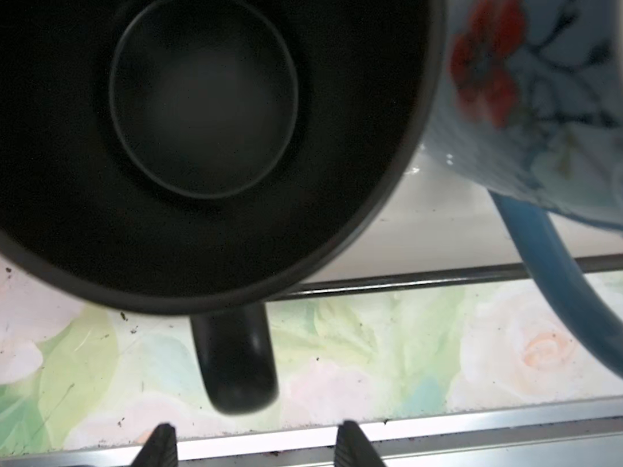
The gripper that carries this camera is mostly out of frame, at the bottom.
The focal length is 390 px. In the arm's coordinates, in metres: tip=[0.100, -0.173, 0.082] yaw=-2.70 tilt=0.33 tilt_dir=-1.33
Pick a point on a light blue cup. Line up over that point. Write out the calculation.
Light blue cup: pixel (556, 74)
Where the gripper would land: (242, 326)
Gap right in the image ≈ 0.046 m
Gap up in the image ≈ 0.077 m
Image right, in the arm's axes = (cos(yaw), sin(yaw)) = (cos(-2.70), sin(-2.70)) = (-0.904, -0.427)
Image up, in the arm's axes = (-sin(yaw), cos(yaw)) = (0.427, -0.904)
Move = gap right * image right + gap up * image up = 0.046 * (-0.904, -0.427) + 0.077 * (0.427, -0.904) = (-0.009, -0.089) m
Goal = tip + move = (0.100, -0.173) + (-0.009, -0.089) = (0.091, -0.262) m
Length of the move = sqrt((-0.009)^2 + (-0.089)^2) = 0.089 m
Lined up to begin with (within 0.02 m)? 0.089 >= 0.02, so no
